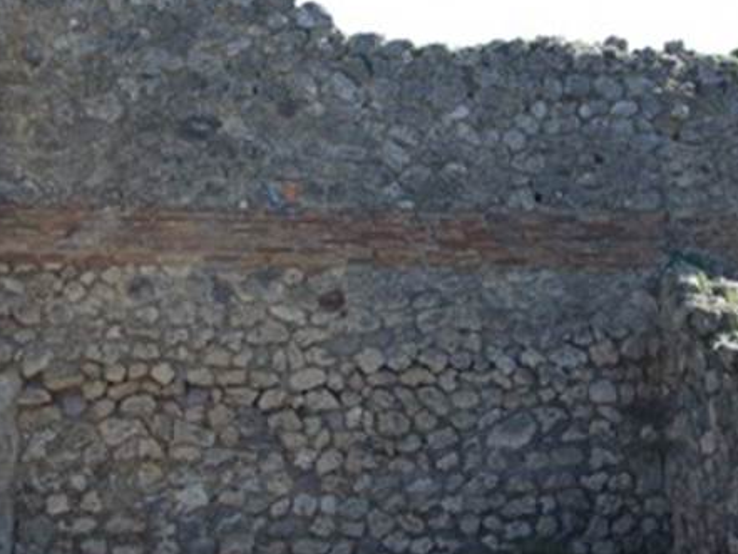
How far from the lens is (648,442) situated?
394 inches

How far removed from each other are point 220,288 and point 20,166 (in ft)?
4.96

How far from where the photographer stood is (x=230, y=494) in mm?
9686

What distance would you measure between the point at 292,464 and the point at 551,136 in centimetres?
286

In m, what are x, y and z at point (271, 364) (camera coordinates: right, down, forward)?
(-0.63, 0.56, 9.79)

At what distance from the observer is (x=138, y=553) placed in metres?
9.62

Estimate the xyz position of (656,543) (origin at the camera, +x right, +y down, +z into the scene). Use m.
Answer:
(1.88, 1.74, 9.90)

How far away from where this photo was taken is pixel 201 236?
32.2ft

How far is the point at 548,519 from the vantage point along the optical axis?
9.92 metres

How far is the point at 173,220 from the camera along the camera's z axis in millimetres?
9801

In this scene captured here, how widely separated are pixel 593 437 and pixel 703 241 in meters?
1.61

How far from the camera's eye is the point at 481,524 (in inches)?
389

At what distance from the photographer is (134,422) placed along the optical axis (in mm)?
9687

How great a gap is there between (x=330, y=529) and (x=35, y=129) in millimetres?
3222

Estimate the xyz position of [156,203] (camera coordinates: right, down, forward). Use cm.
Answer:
(-138, -48, 982)

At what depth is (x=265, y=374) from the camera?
385 inches

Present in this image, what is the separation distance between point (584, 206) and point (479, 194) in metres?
0.75

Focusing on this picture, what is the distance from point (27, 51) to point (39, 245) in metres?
1.31
